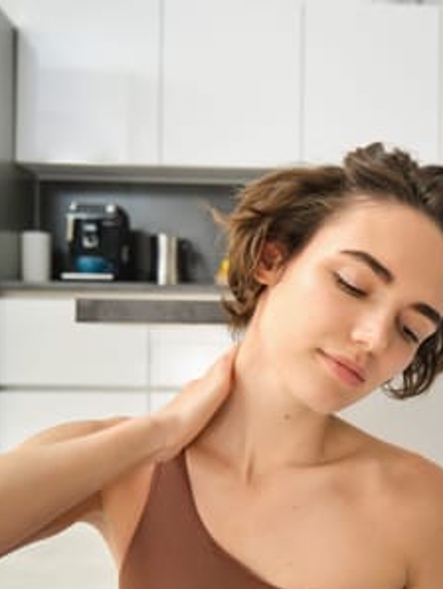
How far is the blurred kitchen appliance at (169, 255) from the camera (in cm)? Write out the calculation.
Edge pixels: (167, 233), (167, 285)
Physical span ≈ 27.8 cm
Apparent span = 285 − 233 = 52 px
Focal length ≈ 840 px
Distance from the camera = focal length × physical span / apparent span = 840 × 27.8 / 52 = 449.1 cm
